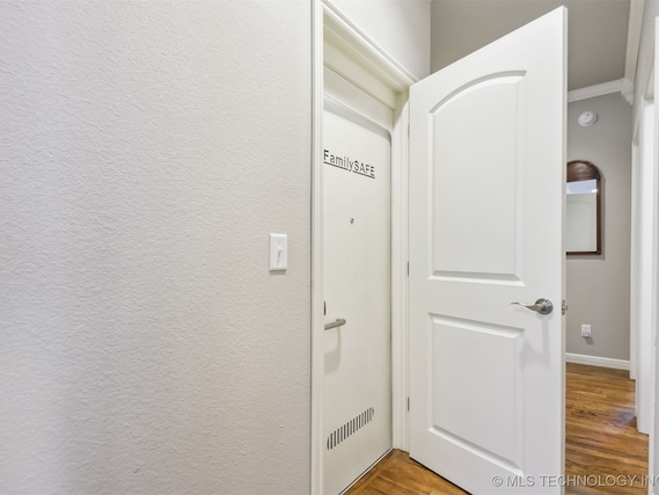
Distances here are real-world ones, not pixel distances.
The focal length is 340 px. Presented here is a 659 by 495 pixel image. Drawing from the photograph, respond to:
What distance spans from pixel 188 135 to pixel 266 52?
0.39 meters

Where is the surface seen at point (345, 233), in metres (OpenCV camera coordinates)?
(0.07, -0.06, 1.54)

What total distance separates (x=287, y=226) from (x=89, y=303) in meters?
0.56

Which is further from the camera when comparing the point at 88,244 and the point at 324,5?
the point at 324,5

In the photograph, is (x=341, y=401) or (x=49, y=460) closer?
(x=49, y=460)

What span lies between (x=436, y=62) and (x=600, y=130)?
1.96 meters

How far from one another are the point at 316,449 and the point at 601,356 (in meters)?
3.42

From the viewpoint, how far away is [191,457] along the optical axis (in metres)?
0.82

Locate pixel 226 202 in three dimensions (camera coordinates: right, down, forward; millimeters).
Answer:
(-275, -121, 895)

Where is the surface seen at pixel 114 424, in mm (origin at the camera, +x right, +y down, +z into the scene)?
(-439, 361, 686)

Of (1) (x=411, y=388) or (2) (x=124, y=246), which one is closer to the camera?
(2) (x=124, y=246)

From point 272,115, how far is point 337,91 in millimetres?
581

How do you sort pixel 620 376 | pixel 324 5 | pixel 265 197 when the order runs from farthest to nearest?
pixel 620 376
pixel 324 5
pixel 265 197

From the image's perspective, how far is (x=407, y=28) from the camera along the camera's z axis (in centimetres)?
175

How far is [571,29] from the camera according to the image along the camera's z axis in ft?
7.69

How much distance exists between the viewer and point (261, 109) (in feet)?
3.23

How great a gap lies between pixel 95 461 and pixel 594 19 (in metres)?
3.30

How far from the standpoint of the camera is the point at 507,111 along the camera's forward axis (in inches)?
54.2

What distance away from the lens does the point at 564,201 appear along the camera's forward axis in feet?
4.03

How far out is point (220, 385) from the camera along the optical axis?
880 millimetres

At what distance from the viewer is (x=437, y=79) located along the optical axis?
163cm

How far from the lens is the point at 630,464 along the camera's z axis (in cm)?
172

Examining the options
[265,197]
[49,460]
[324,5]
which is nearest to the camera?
[49,460]
